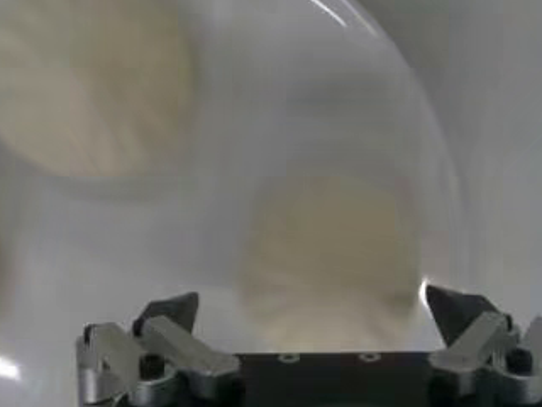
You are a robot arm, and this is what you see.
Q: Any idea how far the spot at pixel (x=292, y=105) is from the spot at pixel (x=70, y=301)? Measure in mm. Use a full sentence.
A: The Euclidean distance from the spot at pixel (x=292, y=105) to the spot at pixel (x=70, y=301) measures 124 millimetres.
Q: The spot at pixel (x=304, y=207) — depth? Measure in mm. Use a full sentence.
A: The spot at pixel (x=304, y=207) lies at roughly 246 millimetres from the camera.
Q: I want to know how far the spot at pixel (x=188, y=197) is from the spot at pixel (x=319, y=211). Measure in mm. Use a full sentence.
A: The segment joining the spot at pixel (x=188, y=197) and the spot at pixel (x=319, y=211) has a length of 57 millimetres.
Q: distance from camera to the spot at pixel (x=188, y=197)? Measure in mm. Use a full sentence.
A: The spot at pixel (x=188, y=197) has a depth from the camera of 241 millimetres.
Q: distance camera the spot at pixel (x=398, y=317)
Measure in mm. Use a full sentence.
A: As far as I can tell, the spot at pixel (x=398, y=317) is 260 millimetres from the camera.
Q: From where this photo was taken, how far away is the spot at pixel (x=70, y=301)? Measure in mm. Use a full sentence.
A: In this image, the depth of the spot at pixel (x=70, y=301) is roughly 235 millimetres.
